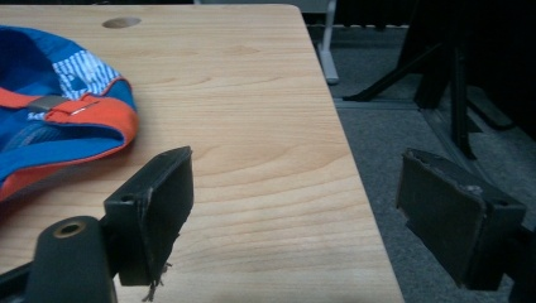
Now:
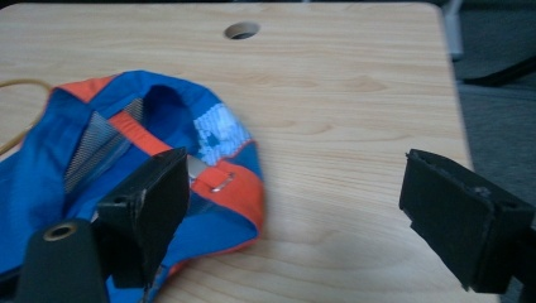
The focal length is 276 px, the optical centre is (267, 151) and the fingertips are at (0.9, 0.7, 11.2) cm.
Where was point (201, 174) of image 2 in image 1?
[58, 105]
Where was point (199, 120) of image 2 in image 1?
[59, 64]
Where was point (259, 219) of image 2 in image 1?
[131, 134]
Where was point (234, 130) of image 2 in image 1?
[101, 70]
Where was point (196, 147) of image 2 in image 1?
[57, 92]
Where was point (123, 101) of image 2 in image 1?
out of view
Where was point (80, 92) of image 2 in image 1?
out of view
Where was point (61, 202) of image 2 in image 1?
out of view
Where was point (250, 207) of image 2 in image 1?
[117, 123]
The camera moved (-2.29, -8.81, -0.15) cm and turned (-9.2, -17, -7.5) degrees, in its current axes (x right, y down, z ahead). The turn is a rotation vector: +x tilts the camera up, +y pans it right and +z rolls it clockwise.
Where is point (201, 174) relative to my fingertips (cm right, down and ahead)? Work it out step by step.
Same point in image 1: (58, 105)
Lens distortion: small
Without the rotation = (58, 105) rotated by (9.2, 17, 7.5) degrees = (169, 49)
Disparity in y = 49 − 174 = -125 px
Pixels from centre = 49 − 151 = -102 px
Depth = (focal length × move down − pixels from centre × move ahead) ÷ disparity = (276 × (-8.81) − (-102) × (-0.15)) ÷ (-125) = (-2431.56 − 15.3) ÷ (-125) = -2446.86 ÷ (-125) = 19.6 cm
Right of the camera = (x − centre x) × depth ÷ focal length = (201 − 267) × 19.6 ÷ 276 = -4.7 cm
Down from the camera = (y − centre y) × depth ÷ focal length = (174 − 151) × 19.6 ÷ 276 = 1.6 cm
From the fingertips = (right, down, depth) − fingertips = (-4.7, 1.6, 19.6) − (0.9, 0.7, 11.2) = (-5.6, 0.9, 8.4) cm
Between the fingers? no
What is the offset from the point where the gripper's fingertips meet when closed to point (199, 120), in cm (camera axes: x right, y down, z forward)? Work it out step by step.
Same point in image 1: (59, 64)
Lens distortion: small
Without the rotation = (59, 64) rotated by (9.2, 17, 7.5) degrees = (171, 10)
Disparity in y = 10 − 120 = -110 px
Pixels from centre = 10 − 151 = -141 px
Depth = (focal length × move down − pixels from centre × move ahead) ÷ disparity = (276 × (-8.81) − (-141) × (-0.15)) ÷ (-110) = (-2431.56 − 21.15) ÷ (-110) = -2452.71 ÷ (-110) = 22.3 cm
Right of the camera = (x − centre x) × depth ÷ focal length = (199 − 267) × 22.3 ÷ 276 = -5.5 cm
Down from the camera = (y − centre y) × depth ÷ focal length = (120 − 151) × 22.3 ÷ 276 = -2.5 cm
From the fingertips = (right, down, depth) − fingertips = (-5.5, -2.5, 22.3) − (0.9, 0.7, 11.2) = (-6.4, -3.2, 11.1) cm
Between the fingers? no
